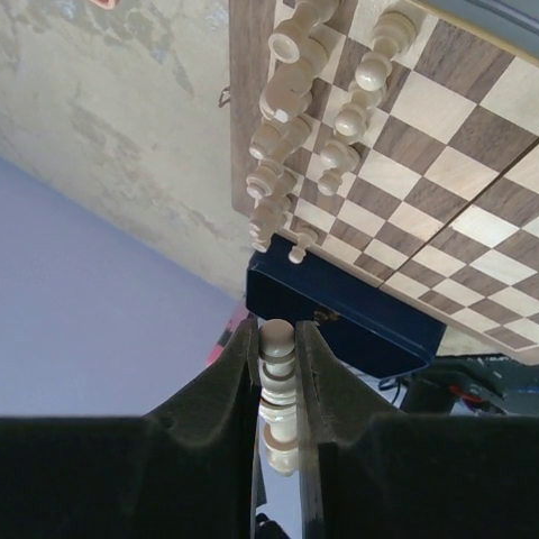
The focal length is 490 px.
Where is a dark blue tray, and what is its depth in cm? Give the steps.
Pixel: (297, 289)
Edges: (249, 265), (429, 361)
Apparent span = √((429 - 249)² + (361 - 265)²) = 204 px
Real span ≈ 17.6 cm
Distance = focal length × real span / apparent span = 490 × 17.6 / 204 = 42.3 cm
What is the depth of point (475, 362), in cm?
53.3
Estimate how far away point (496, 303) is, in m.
0.339
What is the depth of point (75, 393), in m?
0.795
